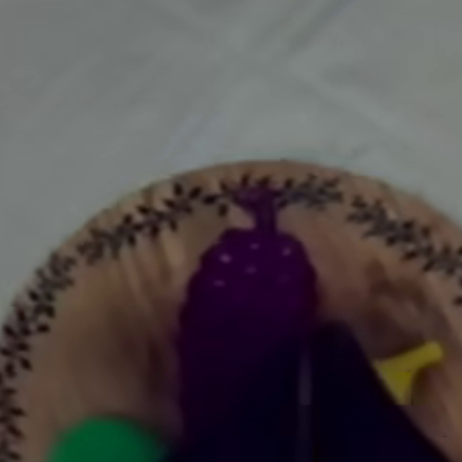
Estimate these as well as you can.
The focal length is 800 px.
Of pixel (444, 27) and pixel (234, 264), pixel (234, 264) is higher.
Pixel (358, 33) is 0 mm above the tabletop.
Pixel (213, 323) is 46 mm above the tabletop.
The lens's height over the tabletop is 409 mm.
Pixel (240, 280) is 48 mm above the tabletop.
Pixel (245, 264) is 48 mm above the tabletop.
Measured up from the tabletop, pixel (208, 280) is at 45 mm.
